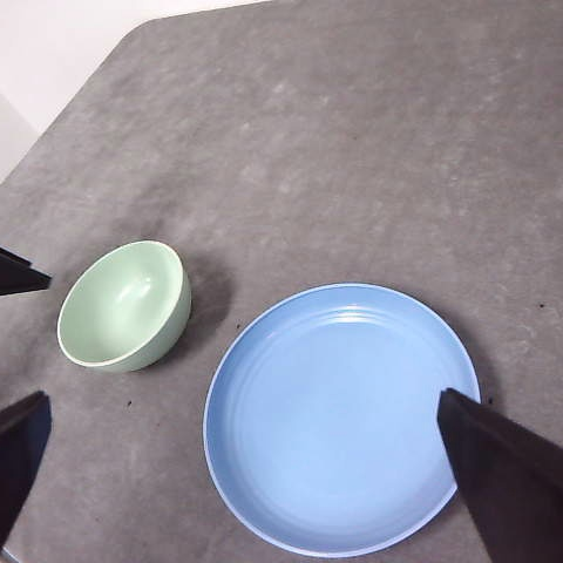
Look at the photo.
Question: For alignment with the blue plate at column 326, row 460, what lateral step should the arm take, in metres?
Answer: My estimate is 0.058 m right.

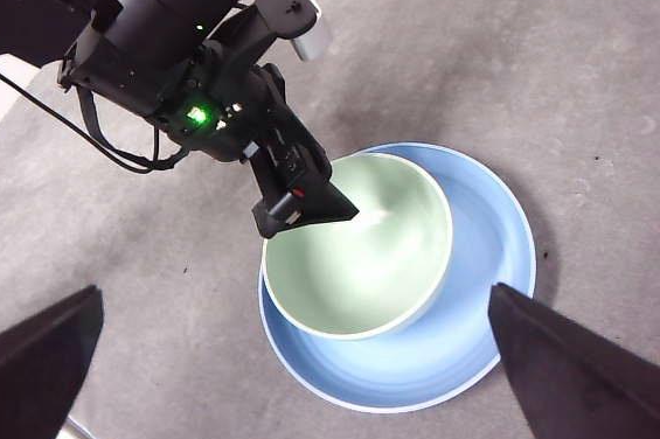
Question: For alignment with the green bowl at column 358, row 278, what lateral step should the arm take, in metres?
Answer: My estimate is 0.047 m right.

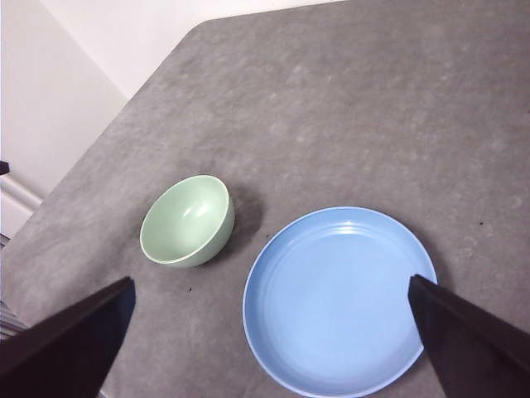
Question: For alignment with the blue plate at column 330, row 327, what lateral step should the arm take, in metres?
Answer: My estimate is 0.058 m right.

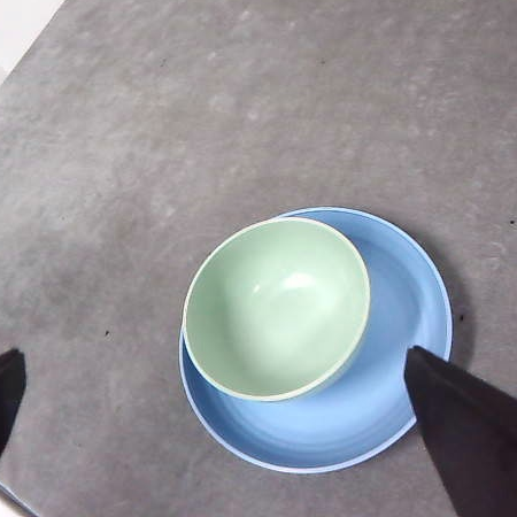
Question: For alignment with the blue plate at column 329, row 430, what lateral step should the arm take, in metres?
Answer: My estimate is 0.076 m right.

